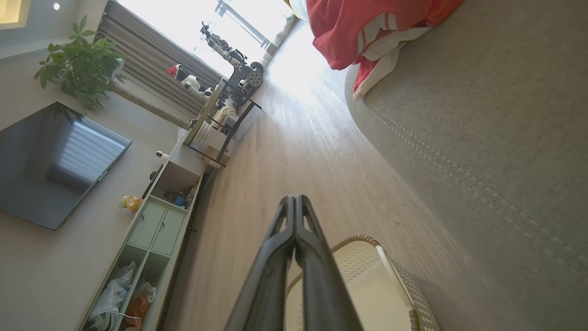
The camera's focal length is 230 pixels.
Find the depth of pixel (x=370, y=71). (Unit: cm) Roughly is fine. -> about 34 cm
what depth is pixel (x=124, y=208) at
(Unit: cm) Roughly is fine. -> about 199 cm
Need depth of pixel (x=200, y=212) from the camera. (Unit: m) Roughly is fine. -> about 2.33 m
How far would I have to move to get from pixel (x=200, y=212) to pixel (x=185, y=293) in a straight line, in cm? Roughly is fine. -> about 90 cm
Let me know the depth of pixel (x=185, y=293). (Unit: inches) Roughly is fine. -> about 61 in
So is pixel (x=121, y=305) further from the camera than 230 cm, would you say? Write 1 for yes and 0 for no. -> 0
